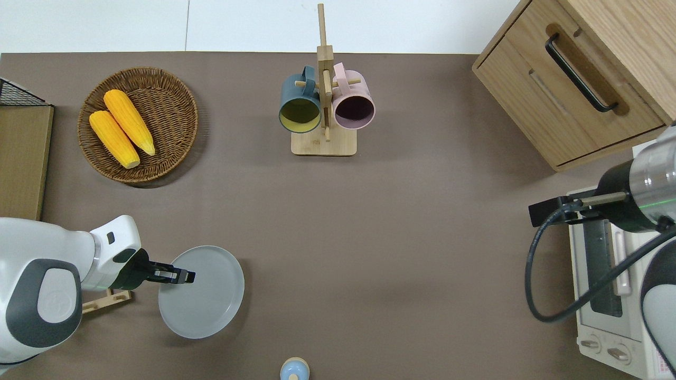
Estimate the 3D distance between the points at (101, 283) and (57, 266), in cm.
9.4
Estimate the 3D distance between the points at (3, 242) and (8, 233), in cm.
1.3
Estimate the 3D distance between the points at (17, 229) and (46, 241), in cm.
3.5
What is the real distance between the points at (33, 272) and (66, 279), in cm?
3.8
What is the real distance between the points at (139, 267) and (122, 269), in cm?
2.6
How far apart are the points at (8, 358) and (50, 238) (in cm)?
14.9
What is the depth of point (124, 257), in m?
0.562
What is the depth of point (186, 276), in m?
0.722
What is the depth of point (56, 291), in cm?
46.3
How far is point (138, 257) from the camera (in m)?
0.615
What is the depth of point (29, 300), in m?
0.434
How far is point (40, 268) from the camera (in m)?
0.459
